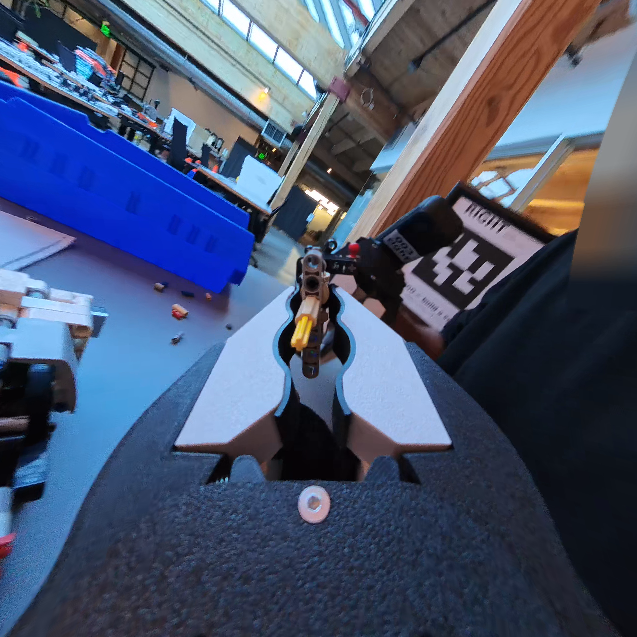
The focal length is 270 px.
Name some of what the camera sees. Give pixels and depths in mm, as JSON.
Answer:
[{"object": "partly built truck model", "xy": [37, 337], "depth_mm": 104}, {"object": "blue bin", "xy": [113, 193], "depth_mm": 301}, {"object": "grey table", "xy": [144, 344], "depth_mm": 223}, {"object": "small lego sub-assembly", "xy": [310, 310], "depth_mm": 111}, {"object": "black-and-white marker board", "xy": [472, 265], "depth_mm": 595}]

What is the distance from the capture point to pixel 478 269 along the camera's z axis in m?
0.590

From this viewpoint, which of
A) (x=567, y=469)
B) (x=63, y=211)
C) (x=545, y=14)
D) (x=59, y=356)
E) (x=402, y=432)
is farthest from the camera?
(x=545, y=14)

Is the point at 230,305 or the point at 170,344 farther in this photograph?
the point at 230,305

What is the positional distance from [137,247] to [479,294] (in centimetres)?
63.6

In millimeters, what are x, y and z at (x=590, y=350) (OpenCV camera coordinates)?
(238, 28, 233)

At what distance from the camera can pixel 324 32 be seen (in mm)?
4111

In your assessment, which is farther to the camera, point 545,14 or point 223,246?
point 545,14

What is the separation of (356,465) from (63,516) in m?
0.173

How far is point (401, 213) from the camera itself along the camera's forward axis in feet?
2.580

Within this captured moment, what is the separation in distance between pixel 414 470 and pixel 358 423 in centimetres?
1.6

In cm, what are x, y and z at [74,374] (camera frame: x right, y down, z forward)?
(-10.0, 2.3, 11.0)

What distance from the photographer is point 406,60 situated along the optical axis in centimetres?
374.0

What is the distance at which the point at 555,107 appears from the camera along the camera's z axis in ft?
6.988

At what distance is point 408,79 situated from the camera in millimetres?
4040

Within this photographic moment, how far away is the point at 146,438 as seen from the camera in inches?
2.55

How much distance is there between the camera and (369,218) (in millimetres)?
846

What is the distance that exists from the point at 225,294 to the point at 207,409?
0.357 metres
